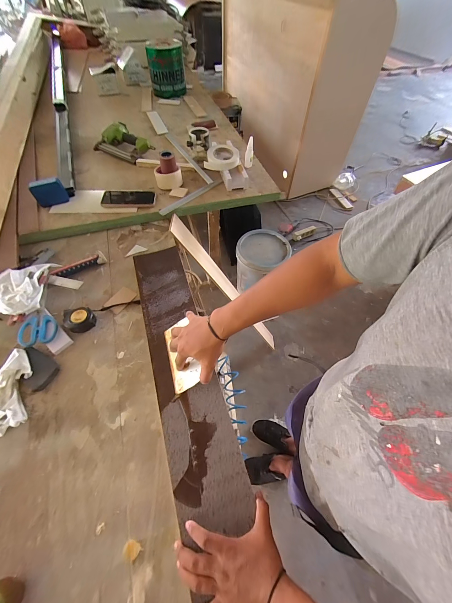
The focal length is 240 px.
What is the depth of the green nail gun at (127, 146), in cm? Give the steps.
Opposite edges: (103, 131), (141, 157)
Actual span ≈ 18.2 cm
Span in pixels = √((141 - 103)² + (157 - 131)²) = 46 px
Depth = focal length × actual span / span in pixels = 240 × 18.2 / 46 = 95.0 cm
